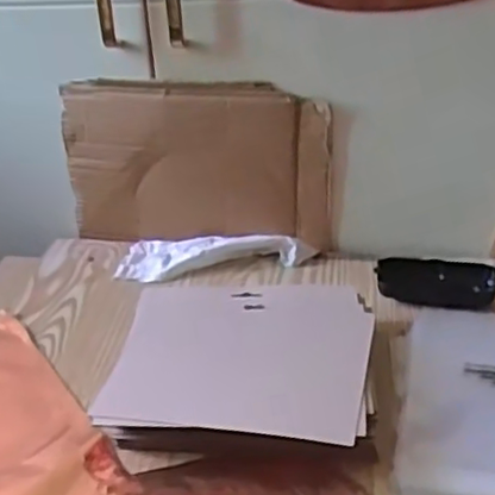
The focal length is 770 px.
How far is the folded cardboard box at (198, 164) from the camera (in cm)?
79.4
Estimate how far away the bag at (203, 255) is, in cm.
79.7
